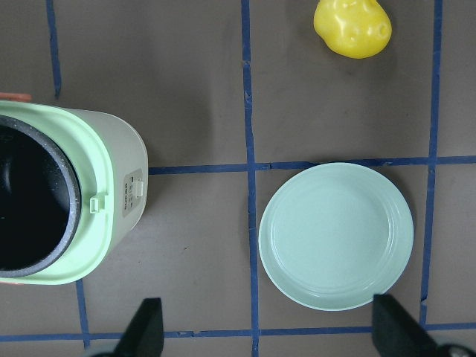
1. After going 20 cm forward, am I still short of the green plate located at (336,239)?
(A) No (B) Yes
B
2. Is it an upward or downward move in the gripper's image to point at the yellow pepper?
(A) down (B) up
B
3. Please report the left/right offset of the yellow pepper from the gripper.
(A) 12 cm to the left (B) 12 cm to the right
B
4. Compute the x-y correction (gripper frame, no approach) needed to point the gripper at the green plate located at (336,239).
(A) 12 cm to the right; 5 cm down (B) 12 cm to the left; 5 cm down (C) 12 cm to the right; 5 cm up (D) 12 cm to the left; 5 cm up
A
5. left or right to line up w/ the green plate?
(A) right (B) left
A
